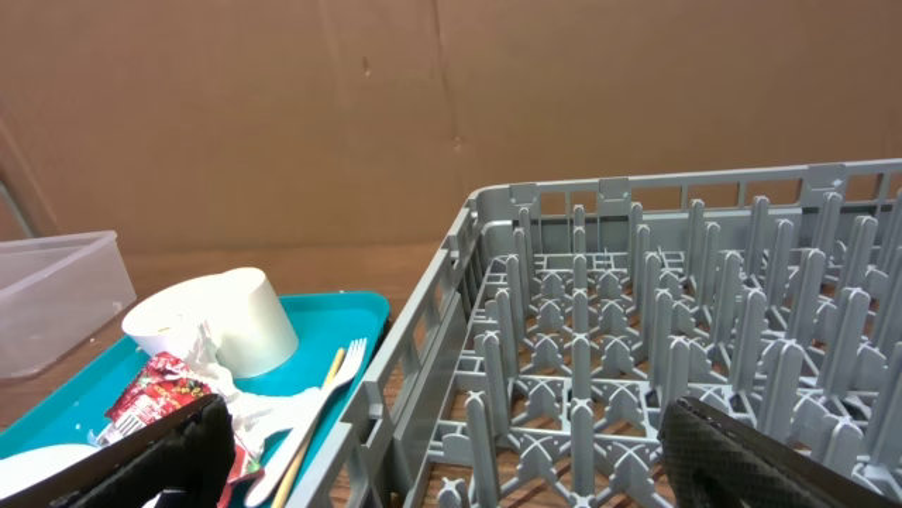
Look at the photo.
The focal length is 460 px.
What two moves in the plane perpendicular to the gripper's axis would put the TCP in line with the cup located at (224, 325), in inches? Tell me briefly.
You'd move 7.8 inches left and 6.1 inches down.
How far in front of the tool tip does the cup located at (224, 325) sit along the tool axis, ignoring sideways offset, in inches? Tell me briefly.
10.5 inches forward.
